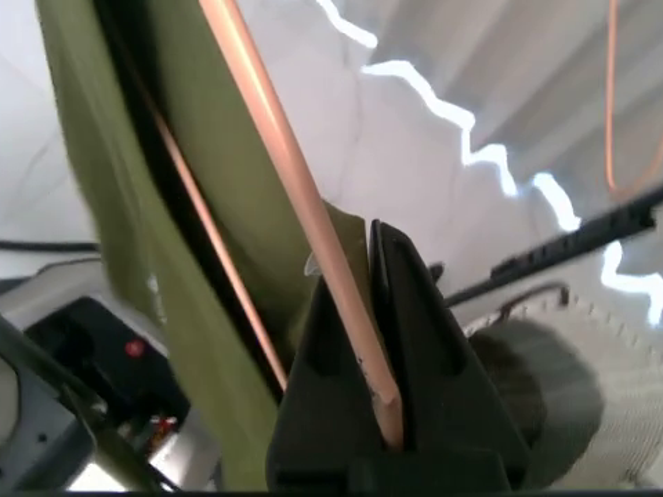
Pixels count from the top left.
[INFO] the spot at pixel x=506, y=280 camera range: 2ft.
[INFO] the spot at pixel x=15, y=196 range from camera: 3ft.
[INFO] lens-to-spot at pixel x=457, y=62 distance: 4ft.
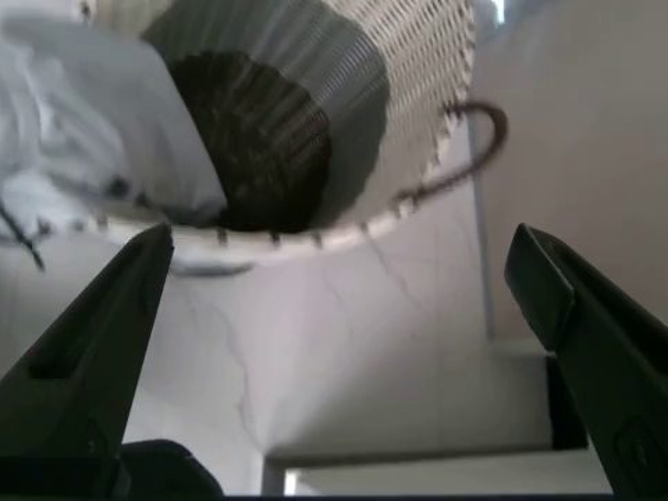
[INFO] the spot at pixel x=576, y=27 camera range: 3ft.
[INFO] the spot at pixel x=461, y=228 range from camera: 4ft.
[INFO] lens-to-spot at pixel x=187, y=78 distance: 2ft.
